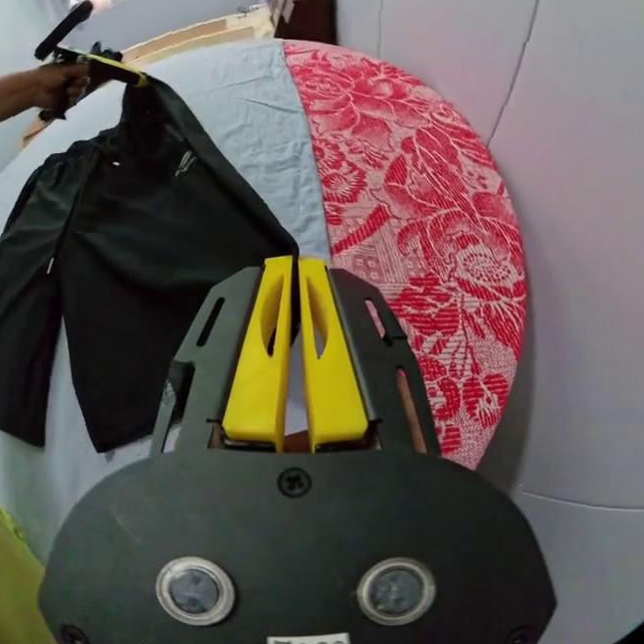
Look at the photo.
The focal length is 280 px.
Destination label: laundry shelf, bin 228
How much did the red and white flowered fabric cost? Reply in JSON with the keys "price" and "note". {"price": null, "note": "The price can't be told from the photo."}
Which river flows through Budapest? The Danube
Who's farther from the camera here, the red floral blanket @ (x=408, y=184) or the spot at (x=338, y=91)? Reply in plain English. Of the red floral blanket @ (x=408, y=184) and the spot at (x=338, y=91), the more distant from the viewpoint is the spot at (x=338, y=91).
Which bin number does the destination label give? The label gives bin 228.
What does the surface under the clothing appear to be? A bed with a pale blue sheet
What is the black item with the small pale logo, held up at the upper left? A pair of black shorts
